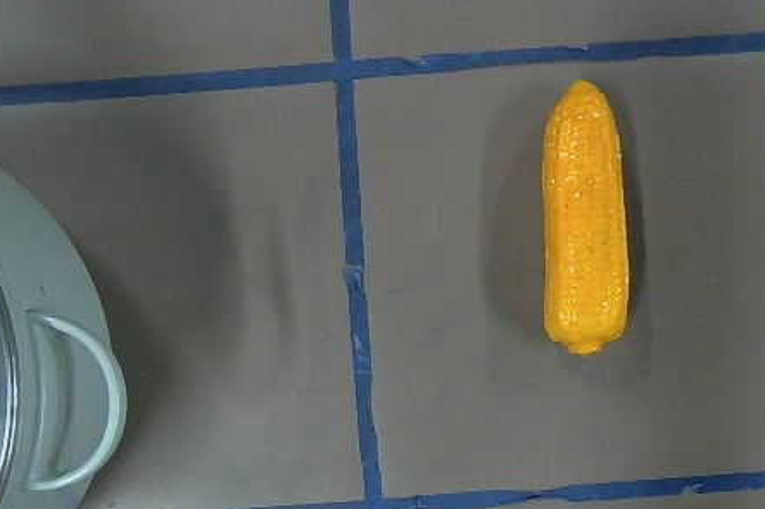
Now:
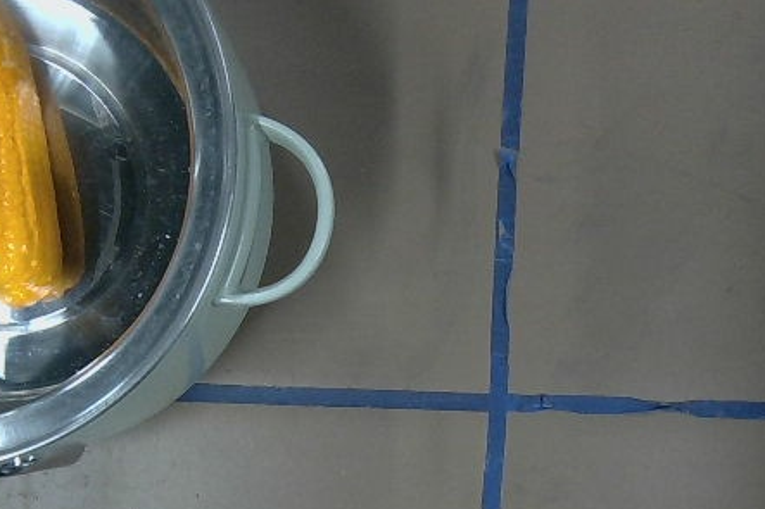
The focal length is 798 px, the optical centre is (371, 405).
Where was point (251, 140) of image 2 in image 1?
[38, 337]
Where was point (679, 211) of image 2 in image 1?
[528, 305]
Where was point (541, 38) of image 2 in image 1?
[372, 156]
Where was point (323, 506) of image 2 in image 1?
out of view
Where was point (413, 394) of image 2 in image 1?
[290, 508]
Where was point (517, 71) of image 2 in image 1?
[352, 191]
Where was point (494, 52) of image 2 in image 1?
[328, 175]
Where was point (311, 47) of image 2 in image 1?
[152, 192]
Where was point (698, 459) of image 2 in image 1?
out of view
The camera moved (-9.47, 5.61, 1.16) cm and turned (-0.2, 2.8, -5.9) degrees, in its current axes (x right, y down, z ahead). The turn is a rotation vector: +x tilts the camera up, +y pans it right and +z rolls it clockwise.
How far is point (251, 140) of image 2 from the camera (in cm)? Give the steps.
Match in image 1: (38, 337)
Lens distortion: small
Without the rotation = (38, 337) rotated by (0.2, -2.8, 5.9) degrees = (0, 296)
Parallax in x = 0 - 251 = -251 px
Pixels from centre = 0 - 371 = -371 px
Depth = (focal length * move right - pixels from centre * move ahead) / parallax = (798 * (-9.47) - (-371) * 1.16) / (-251) = (-7557.06 - (-430.36)) / (-251) = -7126.7 / (-251) = 28.4 cm
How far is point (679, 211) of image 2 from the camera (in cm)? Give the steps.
Match in image 1: (528, 305)
Lens distortion: small
Without the rotation = (528, 305) rotated by (0.2, -2.8, 5.9) degrees = (497, 318)
Parallax in x = 497 - 679 = -182 px
Pixels from centre = 497 - 371 = 126 px
Depth = (focal length * move right - pixels from centre * move ahead) / parallax = (798 * (-9.47) - 126 * 1.16) / (-182) = (-7557.06 - 146.16) / (-182) = -7703.22 / (-182) = 42.3 cm
